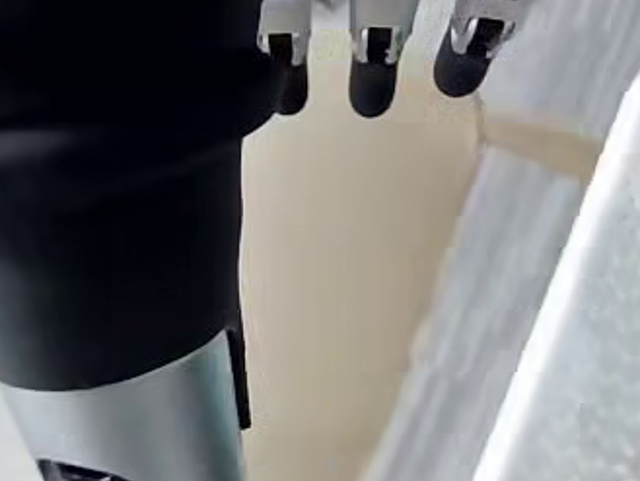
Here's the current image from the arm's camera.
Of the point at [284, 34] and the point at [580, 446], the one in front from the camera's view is the point at [284, 34].
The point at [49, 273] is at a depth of 51 millimeters.
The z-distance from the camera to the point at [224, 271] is 62 millimeters.
